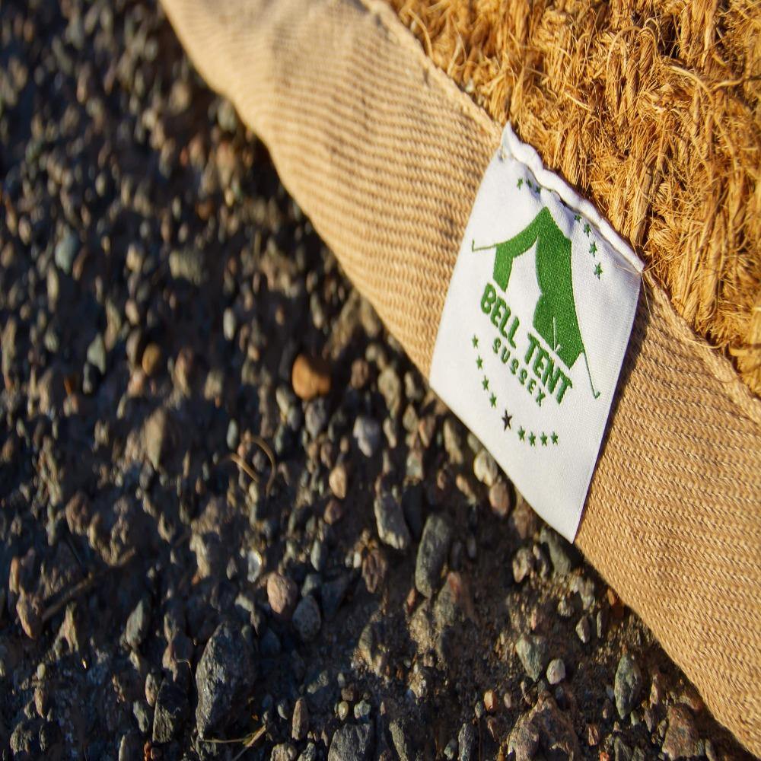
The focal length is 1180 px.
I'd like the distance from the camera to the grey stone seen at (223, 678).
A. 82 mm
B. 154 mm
B.
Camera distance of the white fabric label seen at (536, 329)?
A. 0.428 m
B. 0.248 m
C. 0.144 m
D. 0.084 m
C.
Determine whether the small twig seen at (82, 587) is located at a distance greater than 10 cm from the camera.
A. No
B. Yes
B.
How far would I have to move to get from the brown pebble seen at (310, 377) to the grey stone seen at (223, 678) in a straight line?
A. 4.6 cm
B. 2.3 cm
A.
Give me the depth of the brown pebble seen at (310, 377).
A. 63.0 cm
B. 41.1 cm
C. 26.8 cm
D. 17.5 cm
D.
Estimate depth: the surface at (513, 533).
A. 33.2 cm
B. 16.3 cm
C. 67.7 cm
B.
